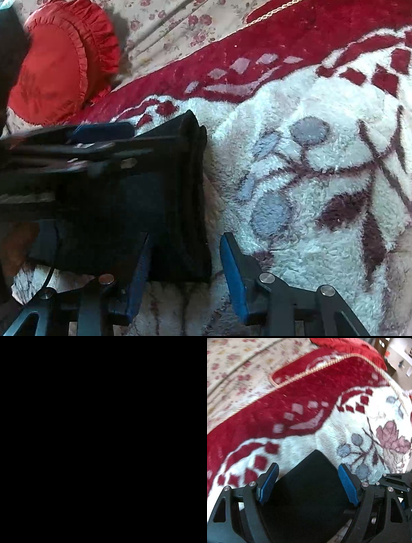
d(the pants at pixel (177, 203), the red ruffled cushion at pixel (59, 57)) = 0.432 metres
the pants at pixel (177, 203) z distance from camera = 0.126 metres
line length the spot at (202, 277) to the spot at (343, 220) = 0.085 metres
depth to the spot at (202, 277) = 0.110 metres
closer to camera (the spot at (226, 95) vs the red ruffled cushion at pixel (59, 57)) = The spot at (226, 95)
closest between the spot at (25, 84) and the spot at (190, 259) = The spot at (190, 259)
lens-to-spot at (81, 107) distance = 0.434 metres
